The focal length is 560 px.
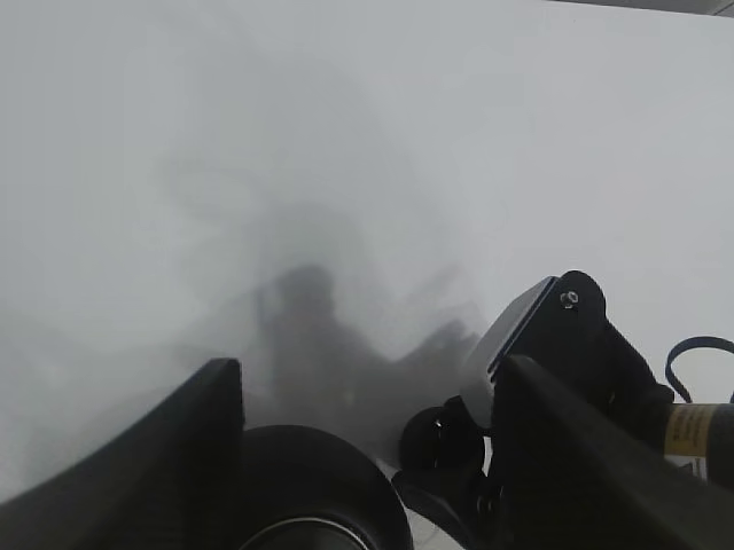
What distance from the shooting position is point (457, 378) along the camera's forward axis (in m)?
0.379

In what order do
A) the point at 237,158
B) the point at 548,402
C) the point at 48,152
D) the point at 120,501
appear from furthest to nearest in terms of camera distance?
the point at 237,158, the point at 48,152, the point at 548,402, the point at 120,501

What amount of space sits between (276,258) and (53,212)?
0.414ft

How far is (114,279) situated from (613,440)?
11.66 inches

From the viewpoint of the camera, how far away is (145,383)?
31.6 cm

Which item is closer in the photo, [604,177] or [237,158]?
[237,158]

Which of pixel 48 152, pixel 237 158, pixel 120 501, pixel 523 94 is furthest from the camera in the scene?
pixel 523 94

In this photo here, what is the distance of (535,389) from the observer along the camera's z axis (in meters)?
0.100

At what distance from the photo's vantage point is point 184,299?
1.086ft

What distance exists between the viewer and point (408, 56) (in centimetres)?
41.5

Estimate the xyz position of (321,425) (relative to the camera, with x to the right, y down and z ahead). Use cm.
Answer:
(-2.6, 10.6, 34.4)

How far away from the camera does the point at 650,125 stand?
485mm

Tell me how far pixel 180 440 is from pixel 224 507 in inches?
1.27

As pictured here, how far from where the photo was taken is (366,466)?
27.1 cm

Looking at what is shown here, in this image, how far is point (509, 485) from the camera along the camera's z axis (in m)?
0.111

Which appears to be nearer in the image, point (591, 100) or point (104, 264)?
point (104, 264)

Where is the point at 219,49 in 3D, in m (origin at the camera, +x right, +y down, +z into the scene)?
(-0.093, -0.129, 0.366)

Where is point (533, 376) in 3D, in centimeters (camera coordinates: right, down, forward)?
(3.1, 2.4, 10.6)

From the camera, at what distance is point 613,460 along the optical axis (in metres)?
0.078

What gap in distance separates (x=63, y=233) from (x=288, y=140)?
14.4 centimetres

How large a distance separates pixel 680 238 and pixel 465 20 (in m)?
0.251

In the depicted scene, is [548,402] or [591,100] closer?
[548,402]

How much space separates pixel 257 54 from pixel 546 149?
22.8 cm
